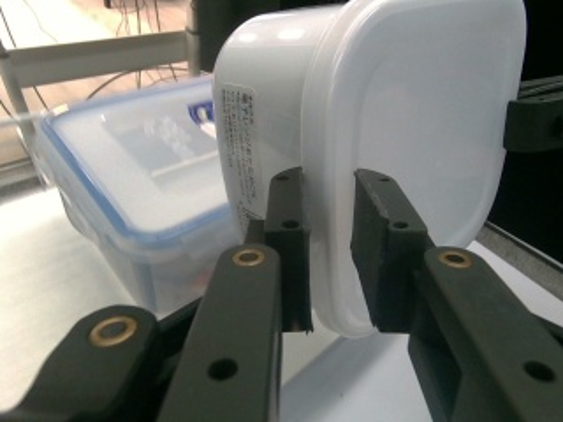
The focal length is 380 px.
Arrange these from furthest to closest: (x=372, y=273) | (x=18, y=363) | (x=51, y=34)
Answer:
(x=51, y=34) → (x=18, y=363) → (x=372, y=273)

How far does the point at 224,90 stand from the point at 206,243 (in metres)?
0.065

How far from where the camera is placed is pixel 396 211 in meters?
0.087

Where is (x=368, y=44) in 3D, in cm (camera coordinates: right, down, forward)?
(2.5, -4.7, 10.6)

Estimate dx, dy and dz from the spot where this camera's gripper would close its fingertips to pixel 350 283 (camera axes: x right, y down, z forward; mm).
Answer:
(9, 25, 27)

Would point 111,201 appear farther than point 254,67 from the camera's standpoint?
Yes

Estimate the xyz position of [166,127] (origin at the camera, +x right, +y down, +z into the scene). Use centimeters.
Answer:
(-6.2, -4.6, 21.2)

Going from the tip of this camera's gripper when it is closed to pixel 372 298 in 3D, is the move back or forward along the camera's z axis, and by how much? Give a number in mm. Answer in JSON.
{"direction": "back", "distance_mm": 20}

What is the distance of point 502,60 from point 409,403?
1.134 ft

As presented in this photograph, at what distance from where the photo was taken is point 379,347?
1.389 feet

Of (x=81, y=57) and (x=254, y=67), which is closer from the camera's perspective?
(x=254, y=67)

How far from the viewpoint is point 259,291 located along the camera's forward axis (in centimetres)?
6.7

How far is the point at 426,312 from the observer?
7.5 cm

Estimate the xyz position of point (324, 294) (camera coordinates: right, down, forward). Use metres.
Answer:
(0.015, 0.029, 0.133)

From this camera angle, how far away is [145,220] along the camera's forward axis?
0.161 m

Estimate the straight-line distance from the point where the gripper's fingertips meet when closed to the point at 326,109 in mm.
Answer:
31

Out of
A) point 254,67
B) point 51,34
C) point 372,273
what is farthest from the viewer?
point 51,34

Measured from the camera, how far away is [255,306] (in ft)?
0.206

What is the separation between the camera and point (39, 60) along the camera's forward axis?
145.4cm

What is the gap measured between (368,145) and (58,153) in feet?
0.476

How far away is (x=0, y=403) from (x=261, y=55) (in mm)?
377

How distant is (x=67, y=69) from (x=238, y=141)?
169.4cm

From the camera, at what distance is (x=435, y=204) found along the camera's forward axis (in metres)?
0.180

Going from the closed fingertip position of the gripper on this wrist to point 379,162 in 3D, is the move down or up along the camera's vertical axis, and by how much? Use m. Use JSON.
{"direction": "up", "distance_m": 0.021}

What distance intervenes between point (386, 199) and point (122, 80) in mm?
2304

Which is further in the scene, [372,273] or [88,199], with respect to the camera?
[88,199]

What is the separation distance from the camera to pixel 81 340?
0.060 meters
